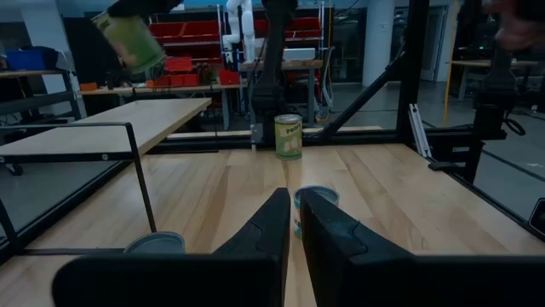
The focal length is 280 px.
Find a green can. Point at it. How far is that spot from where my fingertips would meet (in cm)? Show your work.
Where the fingertips would meet: at (299, 204), depth ≈ 11.0 cm
Green can: at (288, 123), depth ≈ 64.4 cm
Ahead = object depth - fingertip depth = 64.4 - 11.0 = 53.4 cm
Right of the fingertips ≈ 2.3 cm
Down from the fingertips ≈ -9.5 cm
Straight-line distance = sqrt(ahead^2 + right^2 + down^2) = sqrt(53.4^2 + 2.3^2 + (-9.5)^2) = 54.3 cm
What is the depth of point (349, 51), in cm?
480.2
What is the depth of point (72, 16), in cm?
387.6
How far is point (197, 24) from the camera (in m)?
4.055
